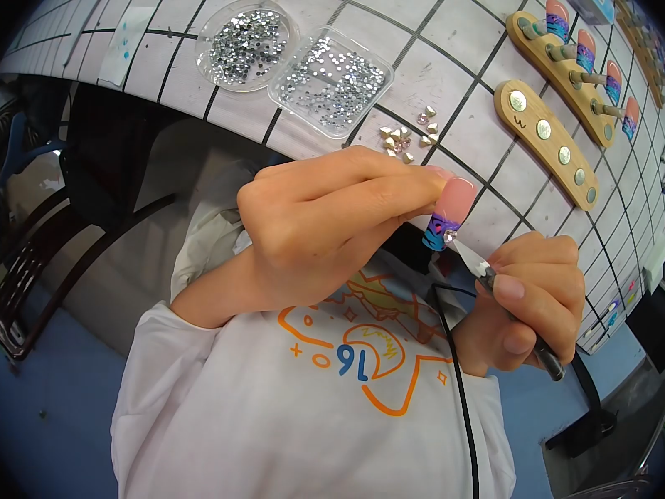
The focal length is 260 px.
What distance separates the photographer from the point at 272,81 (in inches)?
4.02

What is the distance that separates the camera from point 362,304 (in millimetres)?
266

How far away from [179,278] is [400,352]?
293 millimetres

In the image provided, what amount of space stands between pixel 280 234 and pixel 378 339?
0.590 ft

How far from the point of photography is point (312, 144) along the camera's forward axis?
119 millimetres

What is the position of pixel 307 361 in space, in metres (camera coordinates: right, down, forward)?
(-0.020, 0.085, 0.181)

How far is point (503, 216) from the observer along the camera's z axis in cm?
13.0

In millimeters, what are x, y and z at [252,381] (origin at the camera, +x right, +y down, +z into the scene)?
(-58, 94, 159)

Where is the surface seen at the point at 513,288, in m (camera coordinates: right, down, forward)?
(0.062, 0.013, 0.070)

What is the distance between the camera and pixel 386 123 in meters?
0.11

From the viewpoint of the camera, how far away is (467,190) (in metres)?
0.08

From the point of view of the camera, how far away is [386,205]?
83 millimetres

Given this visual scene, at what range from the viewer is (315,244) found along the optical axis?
83 millimetres

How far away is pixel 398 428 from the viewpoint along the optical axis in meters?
0.15
